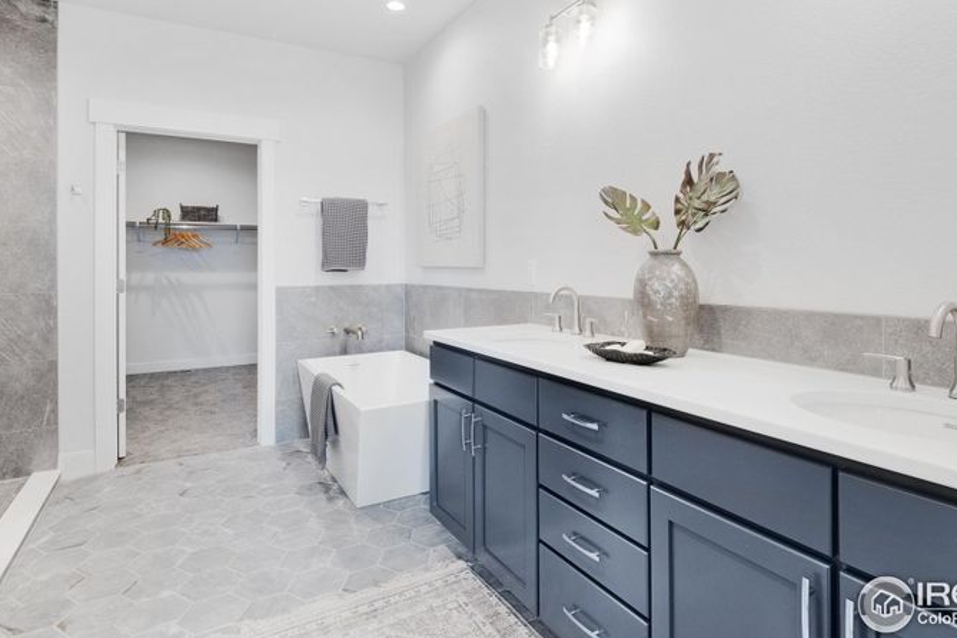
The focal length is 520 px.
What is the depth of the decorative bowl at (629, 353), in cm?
155.5
